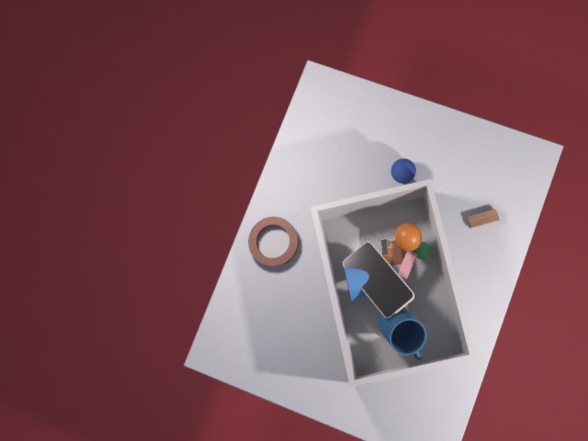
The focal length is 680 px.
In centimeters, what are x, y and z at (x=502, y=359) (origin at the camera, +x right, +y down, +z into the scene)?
(72.0, 48.2, 231.5)

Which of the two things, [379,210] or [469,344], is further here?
[379,210]

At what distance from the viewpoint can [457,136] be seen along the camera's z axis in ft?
5.05

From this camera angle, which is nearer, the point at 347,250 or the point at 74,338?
the point at 347,250

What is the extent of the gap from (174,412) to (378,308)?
130.8 cm

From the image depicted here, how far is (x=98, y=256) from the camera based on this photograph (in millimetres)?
2566

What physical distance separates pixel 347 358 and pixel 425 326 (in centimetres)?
21.3

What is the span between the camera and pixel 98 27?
2727mm

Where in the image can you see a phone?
[380,280]

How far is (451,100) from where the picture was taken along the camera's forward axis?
2.49 meters

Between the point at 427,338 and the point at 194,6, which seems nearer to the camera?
the point at 427,338

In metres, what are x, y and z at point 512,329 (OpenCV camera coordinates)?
(0.759, 0.379, 2.327)

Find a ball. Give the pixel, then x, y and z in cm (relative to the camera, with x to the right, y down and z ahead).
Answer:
[423, 251], at (28.1, 6.7, 146.5)

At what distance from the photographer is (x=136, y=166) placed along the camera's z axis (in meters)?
2.61

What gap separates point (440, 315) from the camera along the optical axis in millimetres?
1475

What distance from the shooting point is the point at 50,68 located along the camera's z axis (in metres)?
2.72

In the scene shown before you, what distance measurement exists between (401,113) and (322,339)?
55.0 centimetres

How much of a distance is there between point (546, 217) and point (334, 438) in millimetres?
1078

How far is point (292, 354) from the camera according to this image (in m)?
1.51
